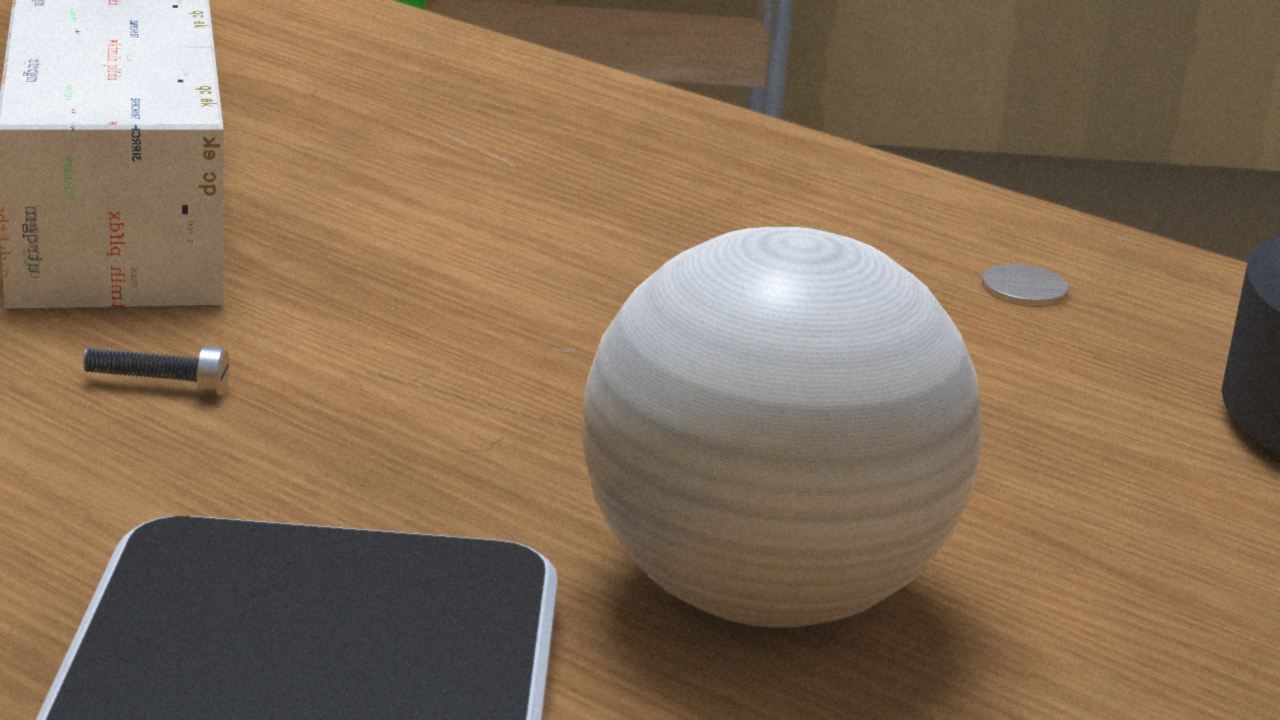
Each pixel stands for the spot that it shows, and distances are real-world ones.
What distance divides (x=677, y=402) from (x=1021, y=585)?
0.086 meters

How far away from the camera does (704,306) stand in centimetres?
35.0

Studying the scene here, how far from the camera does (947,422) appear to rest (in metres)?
0.352

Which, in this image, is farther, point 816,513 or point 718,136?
point 718,136

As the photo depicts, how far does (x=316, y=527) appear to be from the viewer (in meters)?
0.381

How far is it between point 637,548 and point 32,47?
208 millimetres

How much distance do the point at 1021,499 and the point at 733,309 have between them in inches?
4.01

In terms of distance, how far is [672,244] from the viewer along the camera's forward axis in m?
0.523

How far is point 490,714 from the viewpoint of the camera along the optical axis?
337mm

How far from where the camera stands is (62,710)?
1.081 feet

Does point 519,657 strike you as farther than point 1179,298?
No

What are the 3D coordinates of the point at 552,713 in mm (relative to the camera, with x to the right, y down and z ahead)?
(-14, 55, 352)

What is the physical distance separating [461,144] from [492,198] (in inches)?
1.41

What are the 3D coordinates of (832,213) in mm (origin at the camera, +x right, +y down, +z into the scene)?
(46, -35, 548)

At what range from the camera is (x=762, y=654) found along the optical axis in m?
0.372

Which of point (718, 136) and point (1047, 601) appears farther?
point (718, 136)

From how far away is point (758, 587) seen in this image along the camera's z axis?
0.352m
